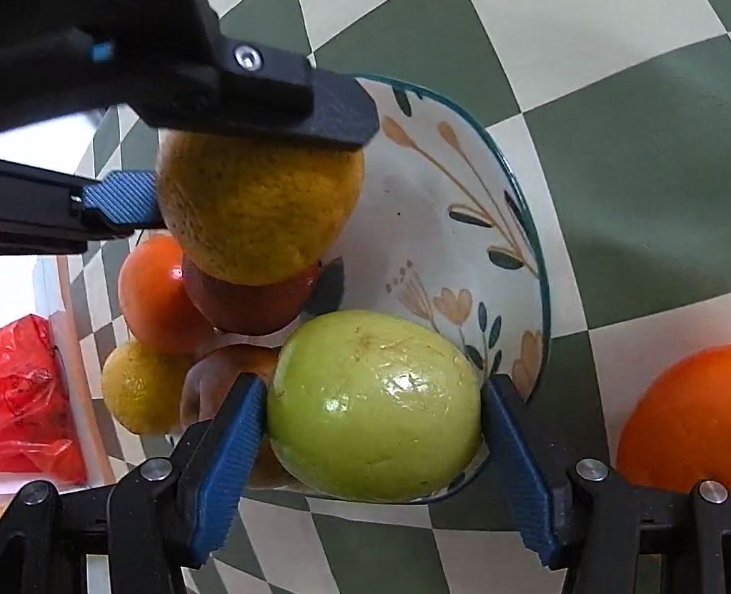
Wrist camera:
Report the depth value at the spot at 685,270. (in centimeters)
10.5 cm
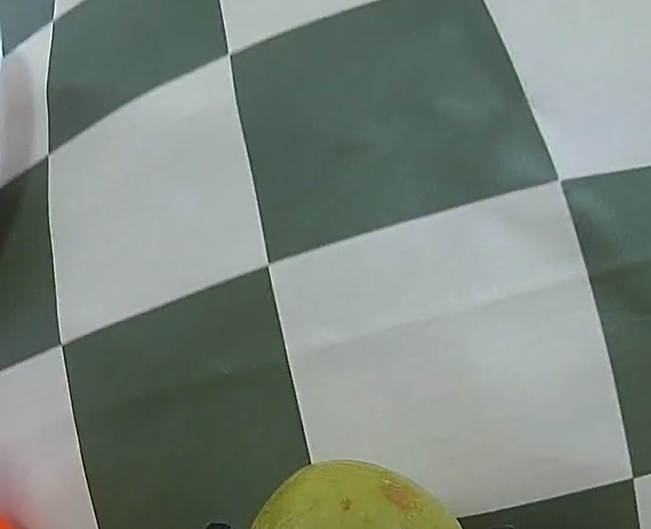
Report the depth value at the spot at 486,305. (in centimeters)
12.9 cm
